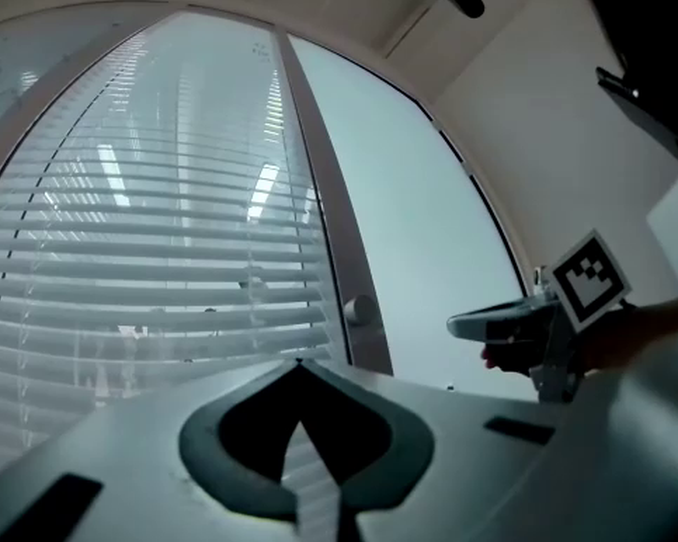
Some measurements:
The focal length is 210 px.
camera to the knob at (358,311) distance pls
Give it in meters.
0.200

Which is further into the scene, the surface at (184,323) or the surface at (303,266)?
surface at (303,266)

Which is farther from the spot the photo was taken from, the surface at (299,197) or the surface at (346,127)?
surface at (346,127)

